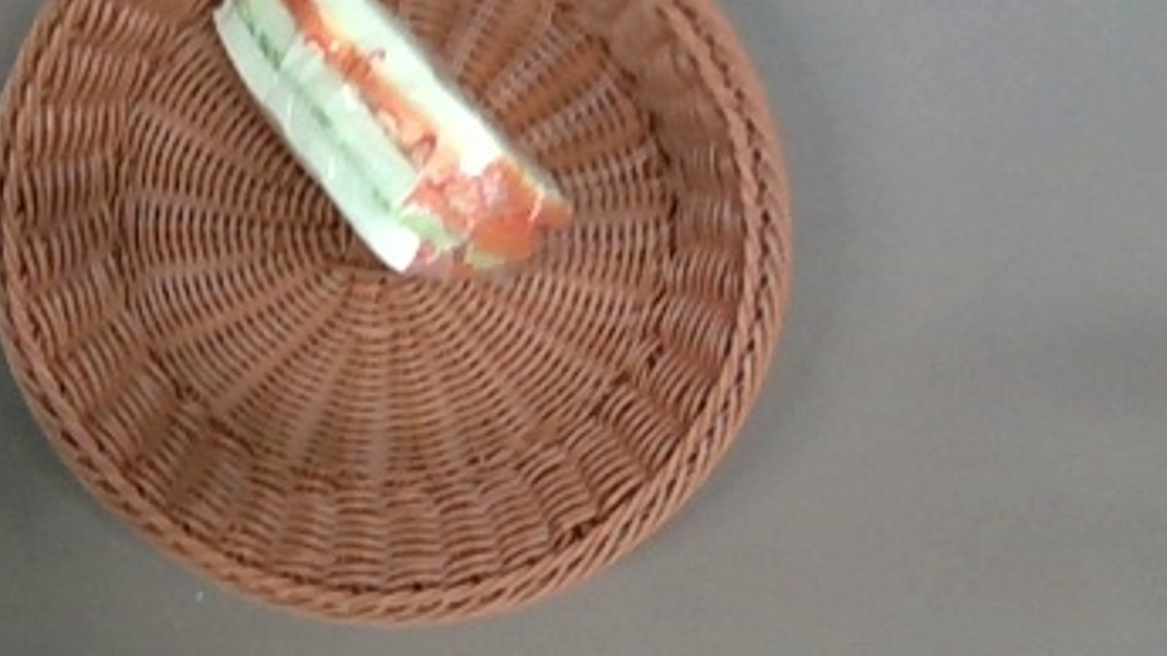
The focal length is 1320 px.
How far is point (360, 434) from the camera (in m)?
0.54
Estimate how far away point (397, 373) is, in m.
0.53
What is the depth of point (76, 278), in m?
0.51
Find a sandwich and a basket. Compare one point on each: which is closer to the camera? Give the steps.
Sandwich: pixel (383, 99), depth ≈ 41.3 cm
Basket: pixel (339, 420), depth ≈ 53.5 cm
Comparison: 41.3 < 53.5
Answer: sandwich
